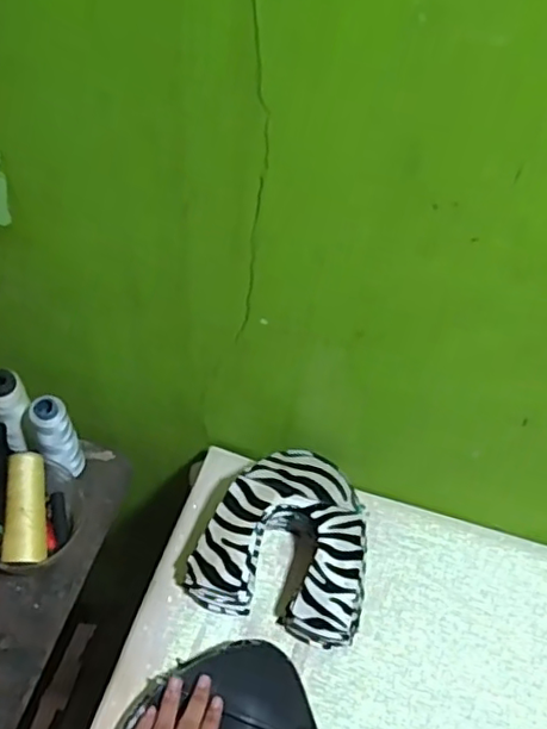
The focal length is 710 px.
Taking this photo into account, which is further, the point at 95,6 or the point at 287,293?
the point at 287,293

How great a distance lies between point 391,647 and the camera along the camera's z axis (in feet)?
2.182

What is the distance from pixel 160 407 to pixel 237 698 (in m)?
0.324

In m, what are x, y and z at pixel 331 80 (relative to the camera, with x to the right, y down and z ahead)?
(0.028, -0.155, 0.459)

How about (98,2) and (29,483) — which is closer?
(98,2)

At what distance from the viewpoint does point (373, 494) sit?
770mm

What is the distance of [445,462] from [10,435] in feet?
1.434

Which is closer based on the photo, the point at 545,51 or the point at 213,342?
the point at 545,51

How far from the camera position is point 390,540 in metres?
0.738

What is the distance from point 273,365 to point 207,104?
0.244m

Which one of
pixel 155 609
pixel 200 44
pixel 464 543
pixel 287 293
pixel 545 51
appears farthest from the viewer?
pixel 464 543

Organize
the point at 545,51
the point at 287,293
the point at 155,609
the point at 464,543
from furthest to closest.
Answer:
the point at 464,543 > the point at 155,609 > the point at 287,293 > the point at 545,51

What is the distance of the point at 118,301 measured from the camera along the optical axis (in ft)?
2.175

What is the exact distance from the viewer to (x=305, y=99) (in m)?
0.471

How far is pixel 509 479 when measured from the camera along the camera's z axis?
68.9 centimetres

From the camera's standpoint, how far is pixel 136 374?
750 millimetres

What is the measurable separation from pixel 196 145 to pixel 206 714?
0.441m

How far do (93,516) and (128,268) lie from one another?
265 millimetres

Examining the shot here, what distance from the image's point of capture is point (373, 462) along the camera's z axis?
0.739 meters

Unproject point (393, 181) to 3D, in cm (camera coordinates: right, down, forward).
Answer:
(7.0, -10.7, 49.5)

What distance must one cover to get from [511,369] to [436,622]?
10.32 inches

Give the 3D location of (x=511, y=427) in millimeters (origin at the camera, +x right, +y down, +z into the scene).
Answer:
(193, 58, 634)

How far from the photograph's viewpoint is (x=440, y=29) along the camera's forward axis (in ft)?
1.395
